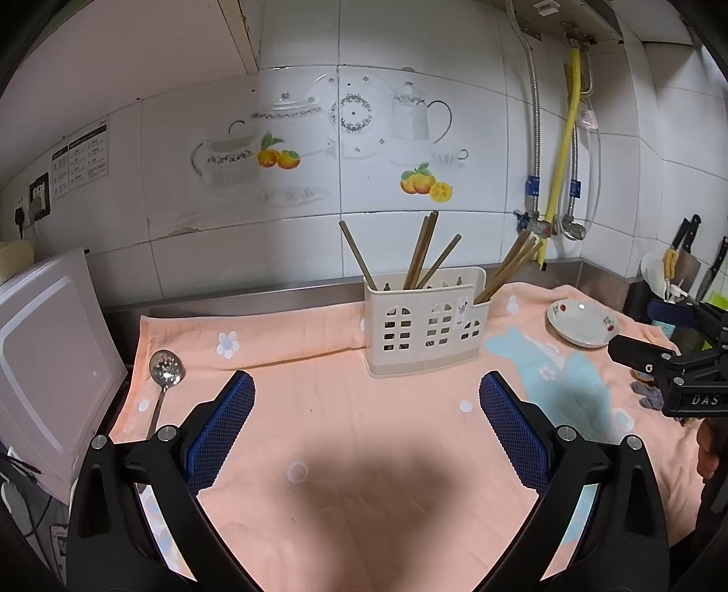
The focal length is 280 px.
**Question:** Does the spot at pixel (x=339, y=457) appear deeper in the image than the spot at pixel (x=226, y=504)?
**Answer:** Yes

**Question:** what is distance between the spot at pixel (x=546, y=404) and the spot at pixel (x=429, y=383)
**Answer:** 7.3 inches

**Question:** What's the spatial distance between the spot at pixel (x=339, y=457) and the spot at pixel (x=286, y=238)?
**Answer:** 12.8 inches

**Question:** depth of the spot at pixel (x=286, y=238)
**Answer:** 16.7 inches

